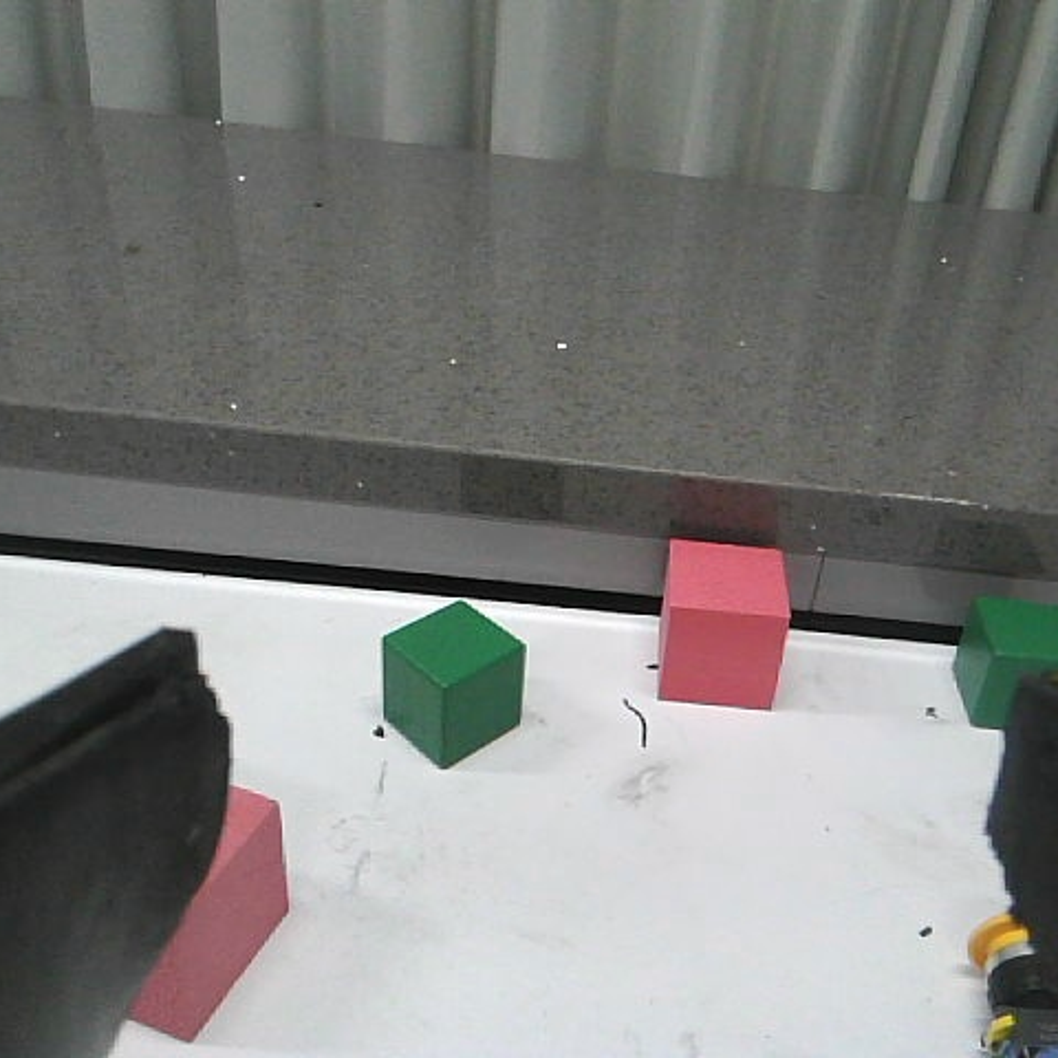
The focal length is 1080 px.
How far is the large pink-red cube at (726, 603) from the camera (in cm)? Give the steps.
Physical size ≈ 8.2 cm
Edges: (717, 704), (732, 544)
Size in the image = √((732 − 717)² + (704 − 544)²) = 161 px
Depth = focal length × physical size / size in the image = 1080 × 8.2 / 161 = 55.0 cm
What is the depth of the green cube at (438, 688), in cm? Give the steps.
Physical size ≈ 7.4 cm
Edges: (386, 718), (520, 642)
Size in the image = √((520 − 386)² + (718 − 642)²) = 154 px
Depth = focal length × physical size / size in the image = 1080 × 7.4 / 154 = 51.9 cm
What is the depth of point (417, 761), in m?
0.49
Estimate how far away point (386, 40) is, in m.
1.06
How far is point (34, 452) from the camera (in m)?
0.58
